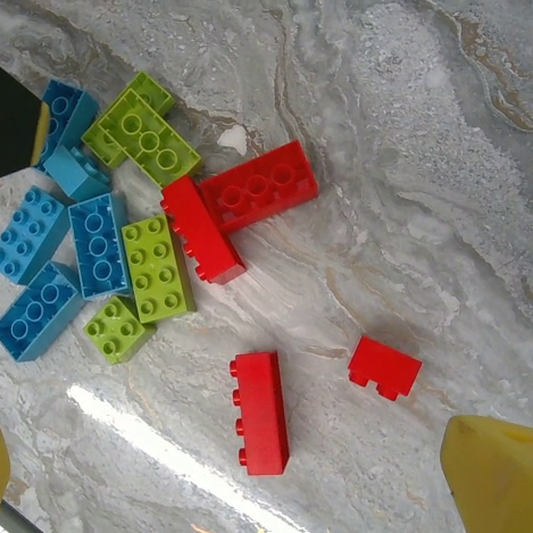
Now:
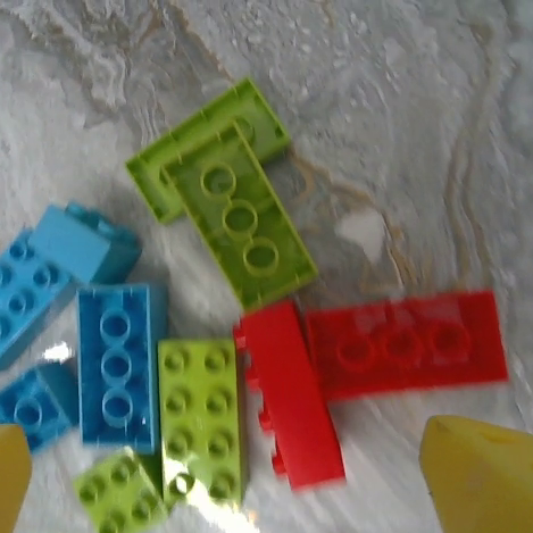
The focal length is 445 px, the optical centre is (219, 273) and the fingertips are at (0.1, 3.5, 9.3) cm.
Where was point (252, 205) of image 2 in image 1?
[155, 133]
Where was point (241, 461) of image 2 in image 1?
[182, 286]
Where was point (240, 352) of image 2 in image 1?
[167, 217]
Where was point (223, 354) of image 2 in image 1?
[159, 221]
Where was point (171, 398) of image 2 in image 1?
[133, 256]
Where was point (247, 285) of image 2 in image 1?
[163, 178]
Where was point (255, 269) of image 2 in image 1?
[165, 168]
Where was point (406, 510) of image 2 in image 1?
[295, 296]
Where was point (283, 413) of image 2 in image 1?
[194, 237]
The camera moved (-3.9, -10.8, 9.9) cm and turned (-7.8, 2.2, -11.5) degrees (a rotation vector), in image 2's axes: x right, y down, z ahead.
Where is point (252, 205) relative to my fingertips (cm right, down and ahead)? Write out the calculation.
Match in image 1: (155, 133)
Lens distortion: small
Corrected for the turn = (155, 133) rotated by (7.8, -2.2, 11.5) degrees = (171, 50)
Disparity in y = 50 - 205 = -155 px
Pixels from centre = 50 - 273 = -223 px
Depth = (focal length · move down - pixels from centre · move ahead) / disparity = (445 · (-10.8) - (-223) · 9.9) / (-155) = (-4806 - (-2207.7)) / (-155) = -2598.3 / (-155) = 16.8 cm
Right of the camera = (x - centre x) · depth / focal length = (252 - 219) · 16.8 / 445 = 1.2 cm
Down from the camera = (y - centre y) · depth / focal length = (205 - 273) · 16.8 / 445 = -2.6 cm
Offset = (right, down, depth) - fingertips = (1.2, -2.6, 16.8) - (0.1, 3.5, 9.3) = (1.1, -6.1, 7.5) cm
If I closed now, would that point be between the fingertips? no
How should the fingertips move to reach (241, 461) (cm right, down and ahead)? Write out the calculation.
Match in image 1: (182, 286)
Lens distortion: small
Corrected for the turn = (182, 286) rotated by (7.8, -2.2, 11.5) degrees = (169, 216)
Disparity in y = 216 - 461 = -245 px
Pixels from centre = 216 - 273 = -57 px
Depth = (focal length · move down - pixels from centre · move ahead) / disparity = (445 · (-10.8) - (-57) · 9.9) / (-245) = (-4806 - (-564.3)) / (-245) = -4241.7 / (-245) = 17.3 cm
Right of the camera = (x - centre x) · depth / focal length = (241 - 219) · 17.3 / 445 = 0.9 cm
Down from the camera = (y - centre y) · depth / focal length = (461 - 273) · 17.3 / 445 = 7.3 cm
Offset = (right, down, depth) - fingertips = (0.9, 7.3, 17.3) - (0.1, 3.5, 9.3) = (0.8, 3.8, 8.0) cm
If I closed now, would that point be between the fingertips? no
